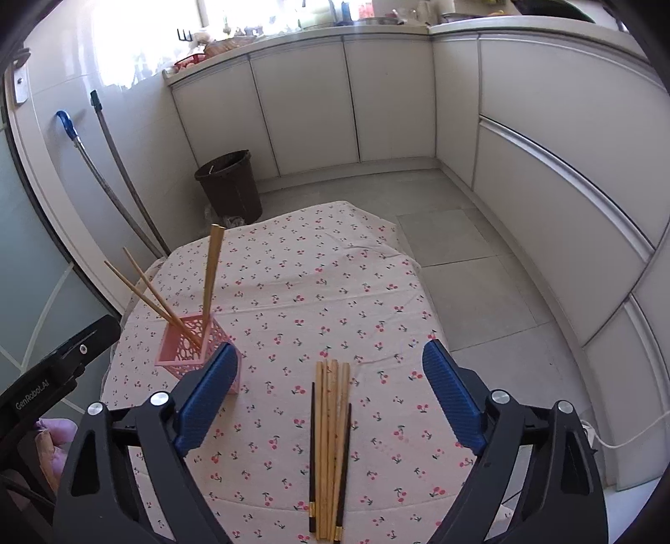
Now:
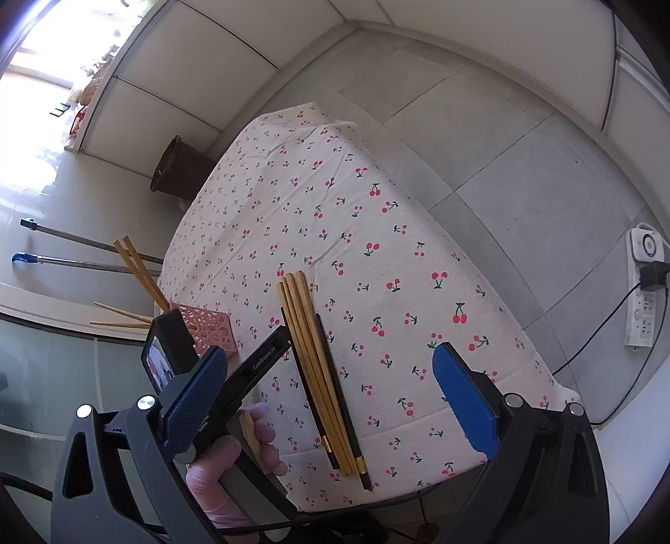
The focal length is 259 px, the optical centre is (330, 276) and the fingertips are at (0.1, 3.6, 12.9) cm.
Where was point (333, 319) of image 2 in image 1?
[363, 413]
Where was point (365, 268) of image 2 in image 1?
[405, 387]
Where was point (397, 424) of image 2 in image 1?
[386, 507]
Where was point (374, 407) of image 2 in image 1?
[372, 490]
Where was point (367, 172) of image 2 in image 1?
[430, 318]
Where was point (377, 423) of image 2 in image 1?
[370, 503]
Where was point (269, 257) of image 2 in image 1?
[316, 334]
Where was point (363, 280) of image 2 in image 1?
[400, 395]
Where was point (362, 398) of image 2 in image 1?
[365, 480]
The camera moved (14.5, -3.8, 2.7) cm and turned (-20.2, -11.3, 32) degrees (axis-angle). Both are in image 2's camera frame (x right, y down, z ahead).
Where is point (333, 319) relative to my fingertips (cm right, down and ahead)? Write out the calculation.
In image 1: (363, 413)
Lens distortion: too large to triangulate
Depth ≈ 26.4 cm
Right of the camera = (x - centre x) · depth / focal length = (333 - 330) · 26.4 / 259 = 0.3 cm
Down from the camera = (y - centre y) · depth / focal length = (319 - 276) · 26.4 / 259 = 4.4 cm
Offset = (right, down, depth) - fingertips = (0.3, 4.4, 26.4) - (0.1, 3.6, 12.9) = (0.2, 0.8, 13.5) cm
Would closing now pinch that exact spot? no
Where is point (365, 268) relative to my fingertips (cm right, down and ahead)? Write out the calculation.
In image 1: (405, 387)
Lens distortion: too large to triangulate
Depth ≈ 25.4 cm
Right of the camera = (x - centre x) · depth / focal length = (365 - 330) · 25.4 / 259 = 3.4 cm
Down from the camera = (y - centre y) · depth / focal length = (268 - 276) · 25.4 / 259 = -0.8 cm
Offset = (right, down, depth) - fingertips = (3.4, -0.8, 25.4) - (0.1, 3.6, 12.9) = (3.3, -4.4, 12.5) cm
Would closing now pinch that exact spot? no
